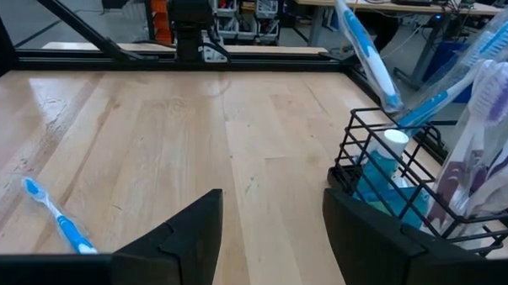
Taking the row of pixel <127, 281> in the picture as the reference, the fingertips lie above it.
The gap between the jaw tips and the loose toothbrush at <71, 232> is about 9.3 inches.
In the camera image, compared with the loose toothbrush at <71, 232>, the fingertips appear higher.
